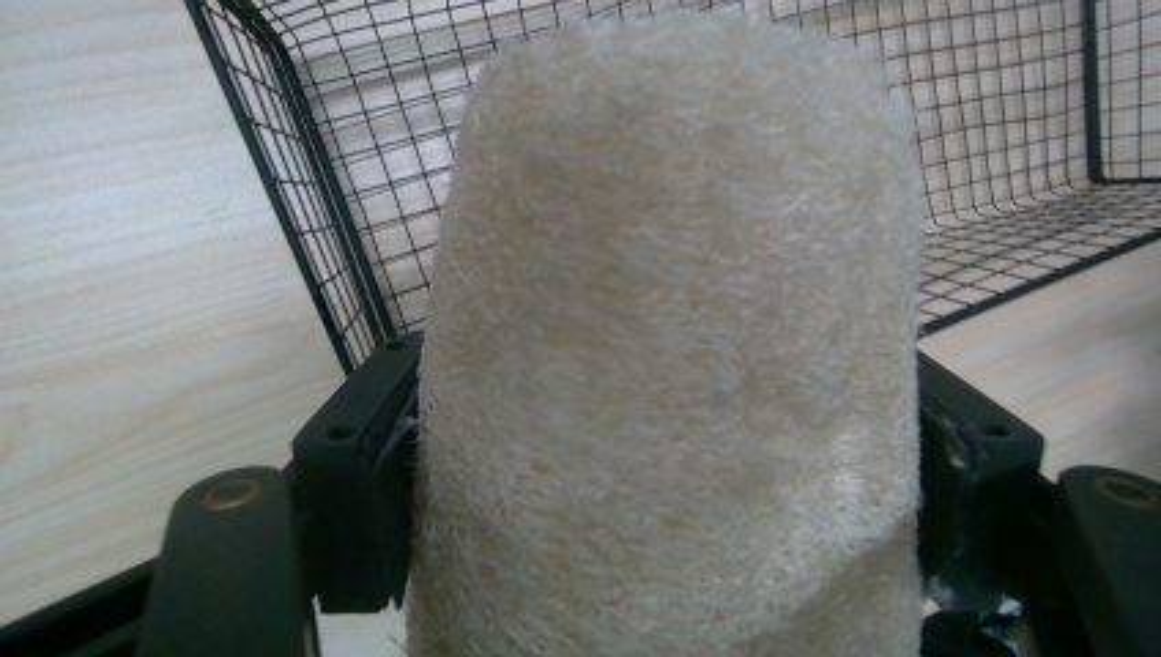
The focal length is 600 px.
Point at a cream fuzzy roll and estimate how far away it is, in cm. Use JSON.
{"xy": [666, 485], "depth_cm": 6.1}
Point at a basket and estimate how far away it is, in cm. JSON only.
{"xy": [1025, 75], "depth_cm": 28.6}
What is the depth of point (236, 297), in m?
0.211
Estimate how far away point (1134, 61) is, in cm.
30.3
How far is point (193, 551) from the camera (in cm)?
5.6
